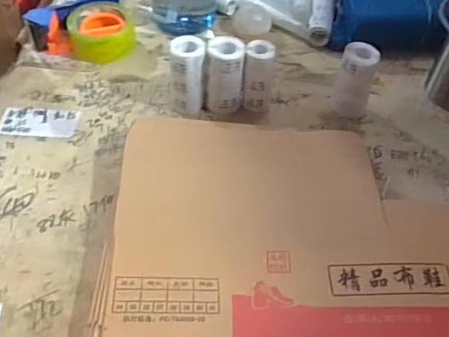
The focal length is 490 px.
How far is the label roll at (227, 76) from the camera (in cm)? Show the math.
Endpoints: (227, 36), (221, 116)
Real span: about 10.9 cm
Span in pixels = sqrt((227 - 221)^2 + (116 - 36)^2) = 80 px
Depth = focal length * real span / span in pixels = 490 * 10.9 / 80 = 66.8 cm
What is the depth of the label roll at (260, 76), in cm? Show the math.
Endpoints: (261, 39), (256, 113)
Real span: about 10.0 cm
Span in pixels = sqrt((261 - 256)^2 + (113 - 39)^2) = 74 px
Depth = focal length * real span / span in pixels = 490 * 10.0 / 74 = 66.2 cm
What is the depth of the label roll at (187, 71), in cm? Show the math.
Endpoints: (187, 35), (187, 116)
Real span: about 10.8 cm
Span in pixels = 116 - 35 = 81 px
Depth = focal length * real span / span in pixels = 490 * 10.8 / 81 = 65.3 cm
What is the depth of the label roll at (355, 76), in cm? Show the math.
Endpoints: (365, 42), (344, 118)
Real span: about 10.6 cm
Span in pixels = sqrt((365 - 344)^2 + (118 - 42)^2) = 79 px
Depth = focal length * real span / span in pixels = 490 * 10.6 / 79 = 65.7 cm
